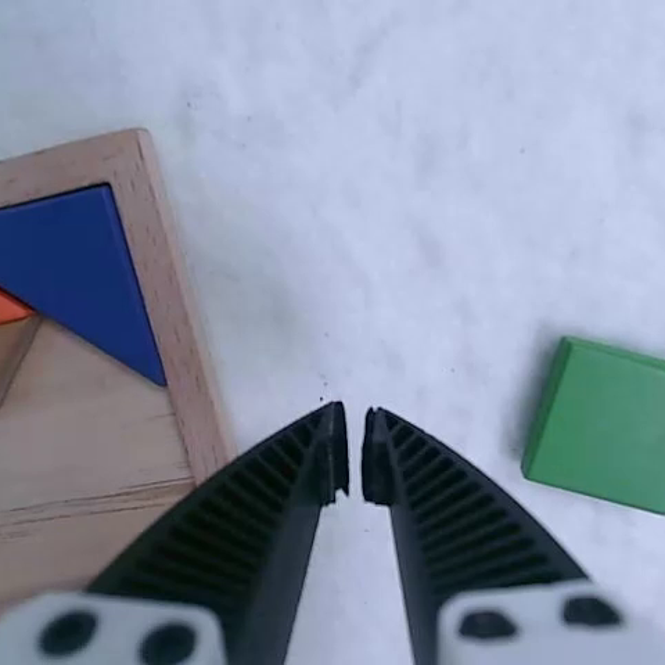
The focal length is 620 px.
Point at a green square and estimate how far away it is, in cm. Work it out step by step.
Location: (622, 426)
Opposite edges: (600, 498), (638, 353)
Apparent size = √((638 − 600)² + (498 − 353)²) = 150 px
Actual size ≈ 3.6 cm
Distance from the camera = focal length × actual size / apparent size = 620 × 3.6 / 150 = 14.9 cm
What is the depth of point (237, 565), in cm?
8.5
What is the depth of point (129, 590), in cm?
7.9
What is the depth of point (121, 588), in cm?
8.0
